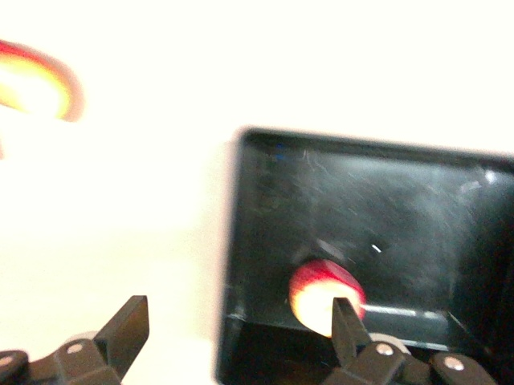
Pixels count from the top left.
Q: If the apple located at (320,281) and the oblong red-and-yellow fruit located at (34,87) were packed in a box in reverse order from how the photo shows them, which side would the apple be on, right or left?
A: Left.
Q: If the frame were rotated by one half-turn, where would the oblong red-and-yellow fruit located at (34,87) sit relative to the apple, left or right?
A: Right.
